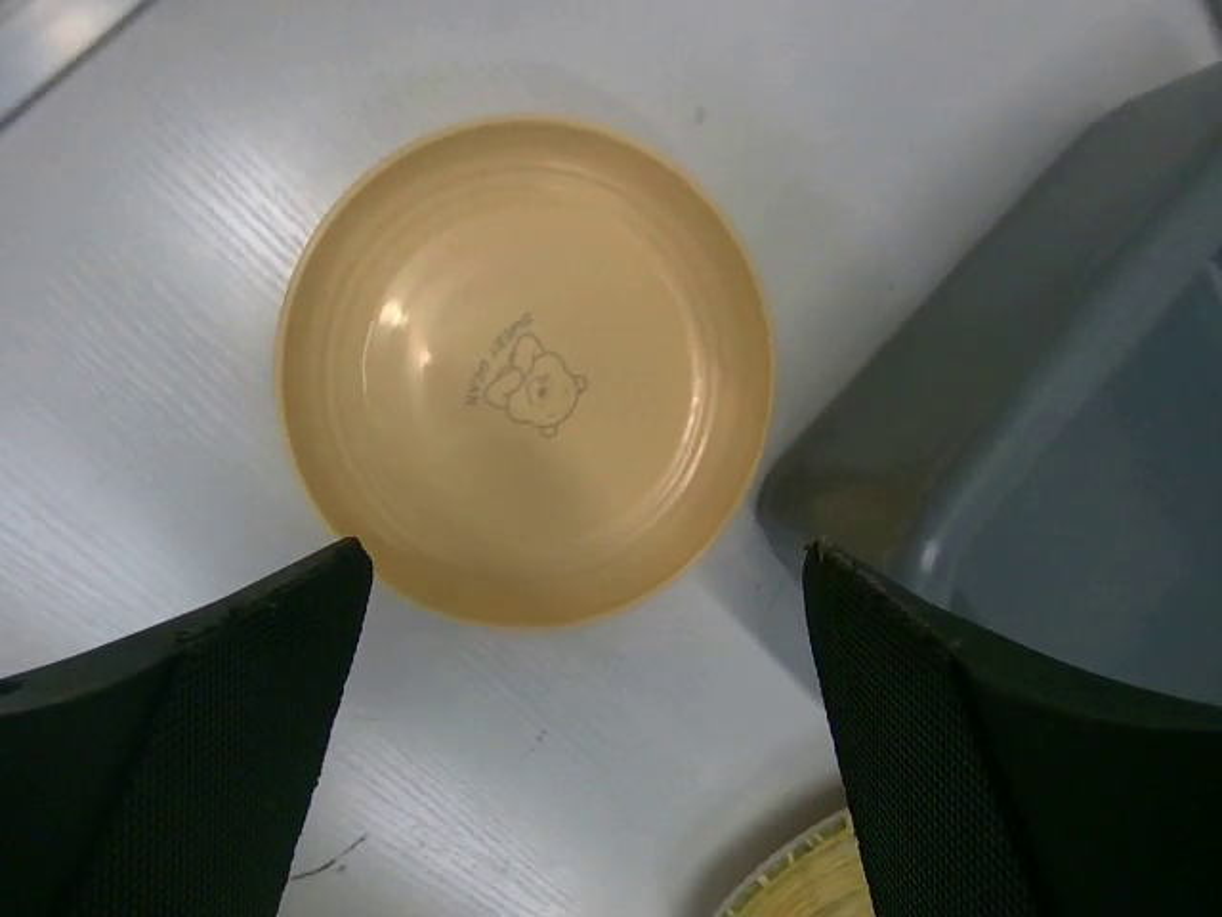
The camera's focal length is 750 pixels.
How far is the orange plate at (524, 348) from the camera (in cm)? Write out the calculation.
Actual size ≈ 19.5 cm
Edges: (447, 134), (606, 612)
Size in the image = √((606 − 447)² + (612 − 134)²) = 504 px
Depth = focal length × actual size ÷ size in the image = 750 × 19.5 ÷ 504 = 29.0 cm
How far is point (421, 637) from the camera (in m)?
0.314
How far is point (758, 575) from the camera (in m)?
0.366
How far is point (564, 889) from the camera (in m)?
0.356
